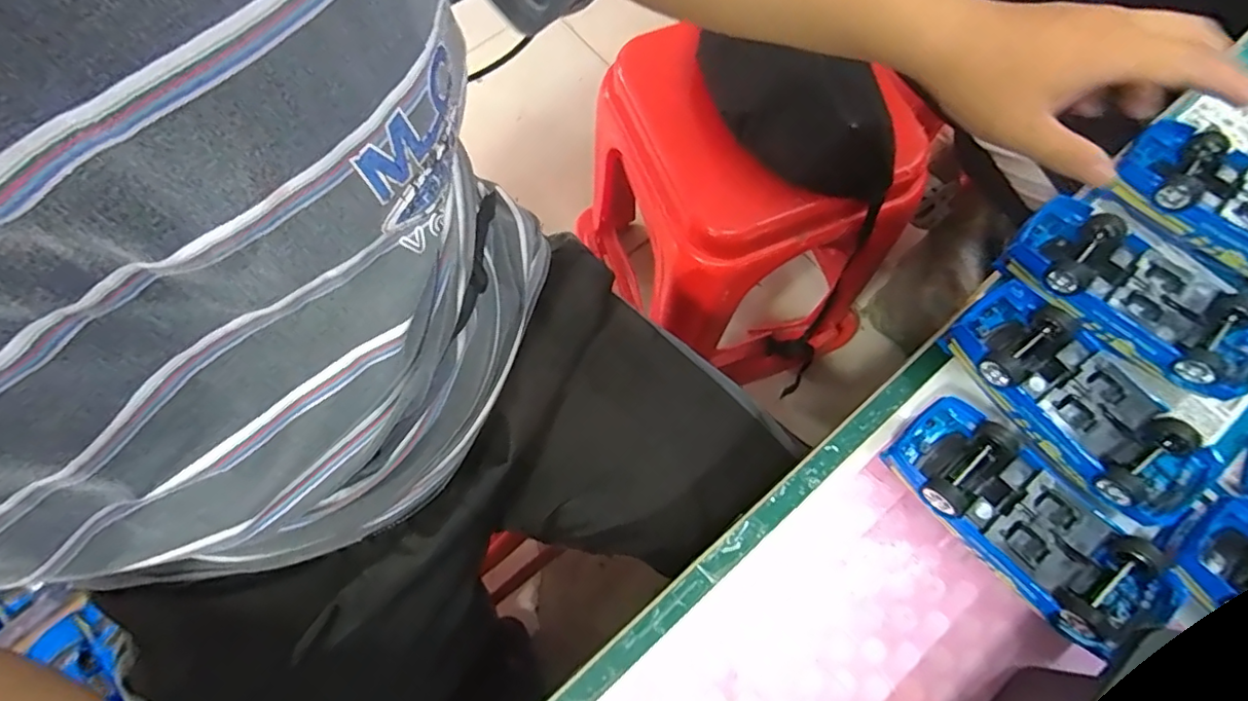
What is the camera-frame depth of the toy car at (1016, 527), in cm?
29.9
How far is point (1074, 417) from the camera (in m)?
0.298
